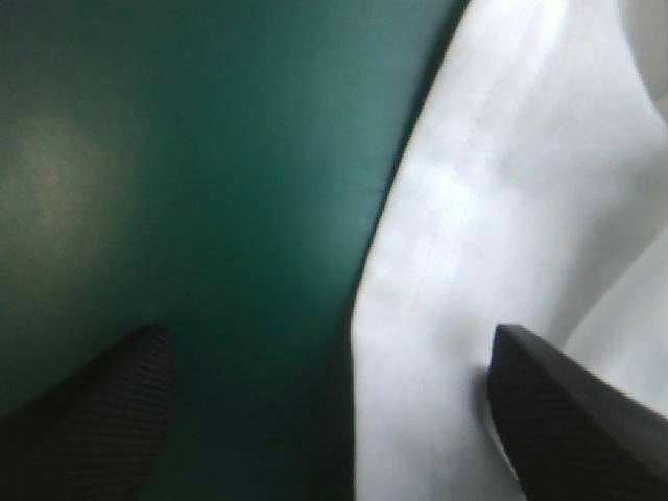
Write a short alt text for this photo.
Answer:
A close-up of white fabric lying on a smooth dark green surface, with two dark gripper fingers at the bottom.
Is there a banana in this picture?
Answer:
No, there is no banana in view.
Estimate depth: the point at (501,188). Report lengths in inches. Round it. Just the number.
Answer:
5
How far into the scene is the surface at (241,285), counting from the camera (inches)? Round it. Just the number.
Answer:
5
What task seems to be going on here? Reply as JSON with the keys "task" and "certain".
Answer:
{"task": "handling a piece of white cloth, perhaps to fold or move it", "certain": false}
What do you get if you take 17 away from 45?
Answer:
Taking 17 away from 45 leaves 28.
